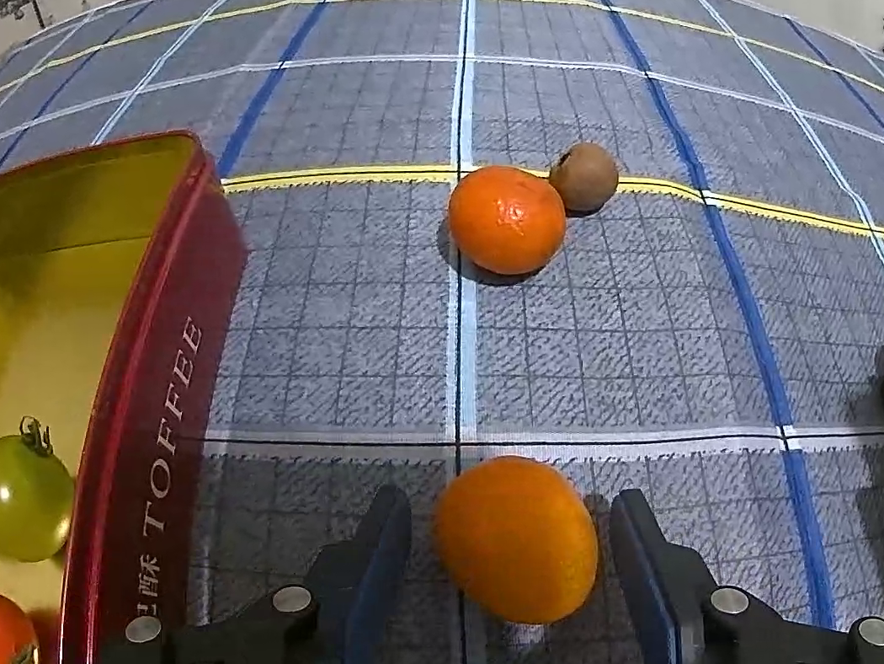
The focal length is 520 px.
> If the orange fruit @ [513, 530] is ranked as less distant from the camera than the dark brown fruit @ [583, 173], is that ranking wrong or correct? Return JSON.
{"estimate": "correct"}
> Which of the dark brown fruit @ [583, 173] or the orange fruit @ [513, 530] would a ball rolled straight from the camera at constant speed hit first, if aimed at each in turn? Return JSON.
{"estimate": "the orange fruit"}
